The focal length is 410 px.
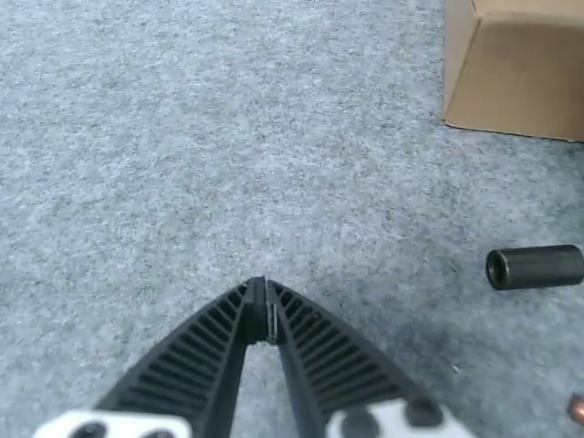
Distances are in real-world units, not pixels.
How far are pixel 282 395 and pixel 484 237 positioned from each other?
11.9 cm

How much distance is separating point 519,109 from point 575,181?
0.153ft

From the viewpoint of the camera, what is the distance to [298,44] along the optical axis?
0.283 m

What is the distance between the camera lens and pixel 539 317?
0.581 ft

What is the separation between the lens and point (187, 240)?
8.04 inches

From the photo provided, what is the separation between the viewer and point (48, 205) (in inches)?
8.67

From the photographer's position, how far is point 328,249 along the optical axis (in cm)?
19.8

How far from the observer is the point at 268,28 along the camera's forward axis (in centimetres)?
29.4

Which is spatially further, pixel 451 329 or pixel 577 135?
pixel 577 135

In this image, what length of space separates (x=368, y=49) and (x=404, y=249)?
15.2 centimetres

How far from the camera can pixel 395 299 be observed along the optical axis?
18.4 centimetres

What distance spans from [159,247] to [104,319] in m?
0.040

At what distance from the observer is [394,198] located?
21.3 cm

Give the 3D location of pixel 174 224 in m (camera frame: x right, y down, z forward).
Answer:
(-0.059, 0.003, 0.209)

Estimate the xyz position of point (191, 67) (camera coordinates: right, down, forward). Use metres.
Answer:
(-0.066, -0.101, 0.275)

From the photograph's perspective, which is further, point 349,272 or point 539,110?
point 539,110

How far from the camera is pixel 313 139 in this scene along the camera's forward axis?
0.237 meters

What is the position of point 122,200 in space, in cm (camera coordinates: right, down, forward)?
(-8.9, -1.0, 21.9)

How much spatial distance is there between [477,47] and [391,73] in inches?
2.94

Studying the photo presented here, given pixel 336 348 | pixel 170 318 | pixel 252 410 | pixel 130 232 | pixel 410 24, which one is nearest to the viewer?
pixel 336 348

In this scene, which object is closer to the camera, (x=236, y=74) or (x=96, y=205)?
(x=96, y=205)

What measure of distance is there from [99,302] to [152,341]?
34 millimetres

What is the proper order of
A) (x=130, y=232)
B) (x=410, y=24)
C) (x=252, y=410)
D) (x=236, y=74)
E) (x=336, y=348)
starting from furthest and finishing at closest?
(x=410, y=24), (x=236, y=74), (x=130, y=232), (x=252, y=410), (x=336, y=348)
